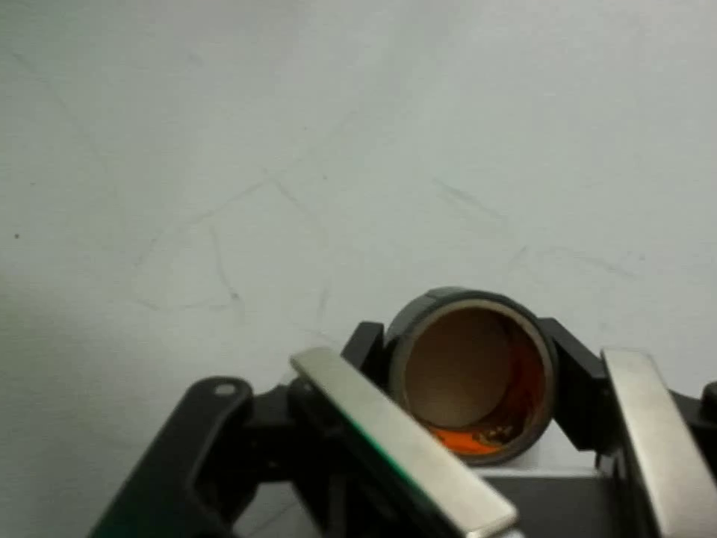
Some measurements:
Q: What's the camera depth reading for the surface at [359, 292]?
A: 0.168 metres.
Q: please estimate depth for the surface at [167, 240]
A: 0.163 metres.
Q: Out of the surface at [388, 459] and the surface at [278, 92], which one is the farther away?
A: The surface at [278, 92].
Q: How far from the surface at [102, 371] is the surface at [388, 459]?
A: 0.112 metres.
